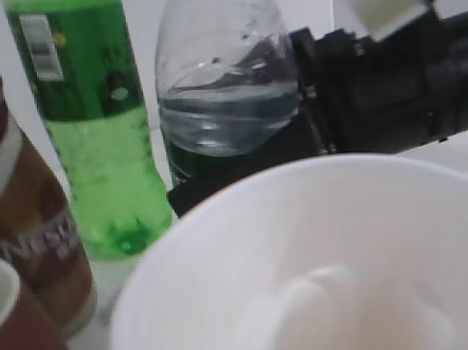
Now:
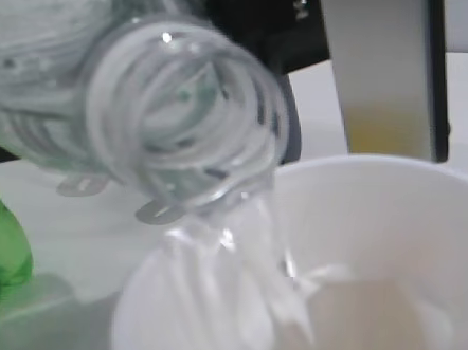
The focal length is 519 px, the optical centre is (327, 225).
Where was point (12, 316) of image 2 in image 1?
hidden
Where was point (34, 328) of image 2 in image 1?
hidden
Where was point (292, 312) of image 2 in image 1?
moved
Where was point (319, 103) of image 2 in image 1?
hidden
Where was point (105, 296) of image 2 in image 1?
hidden
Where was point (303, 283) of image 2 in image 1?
moved
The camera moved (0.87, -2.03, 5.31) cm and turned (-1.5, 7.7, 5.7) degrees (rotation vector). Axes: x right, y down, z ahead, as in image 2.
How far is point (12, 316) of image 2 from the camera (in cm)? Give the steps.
Match in image 1: hidden, so can't triangulate
Depth ≈ 26.9 cm
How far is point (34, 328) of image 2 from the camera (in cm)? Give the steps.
Match in image 1: hidden, so can't triangulate
Depth ≈ 26.1 cm
